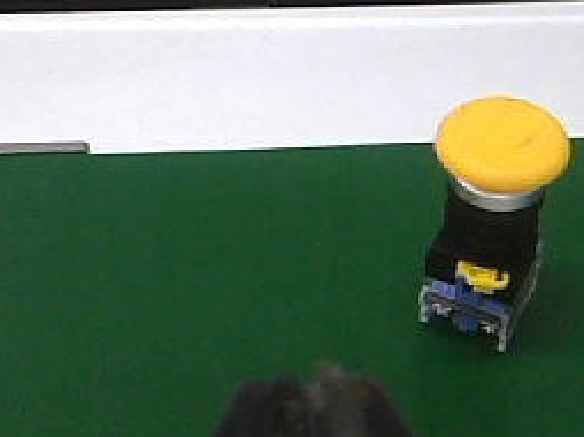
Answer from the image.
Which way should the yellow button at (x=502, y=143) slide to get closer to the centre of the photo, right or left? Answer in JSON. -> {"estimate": "left"}
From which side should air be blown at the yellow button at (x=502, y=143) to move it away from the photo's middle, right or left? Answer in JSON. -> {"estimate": "left"}
